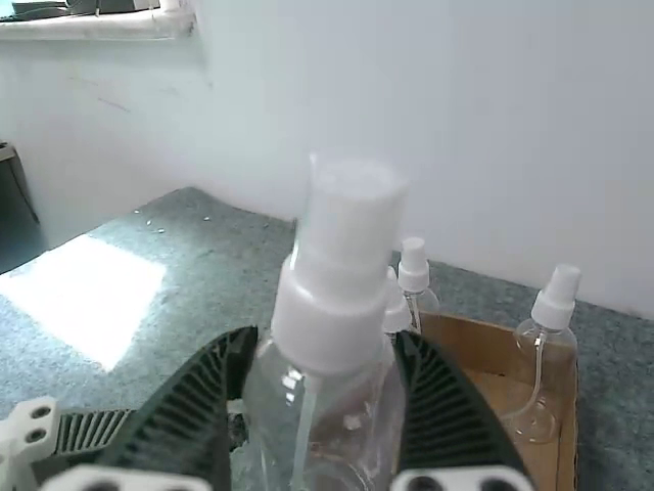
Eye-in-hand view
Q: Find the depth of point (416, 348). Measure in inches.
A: Maybe 5in.
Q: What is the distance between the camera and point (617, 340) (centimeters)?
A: It's about 41cm away.
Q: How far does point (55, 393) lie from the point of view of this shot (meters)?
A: Roughly 0.42m from the viewpoint.
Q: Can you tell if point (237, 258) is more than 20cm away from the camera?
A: yes
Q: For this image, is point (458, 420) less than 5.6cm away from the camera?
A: no
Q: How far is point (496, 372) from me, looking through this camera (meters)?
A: 0.39m, roughly.
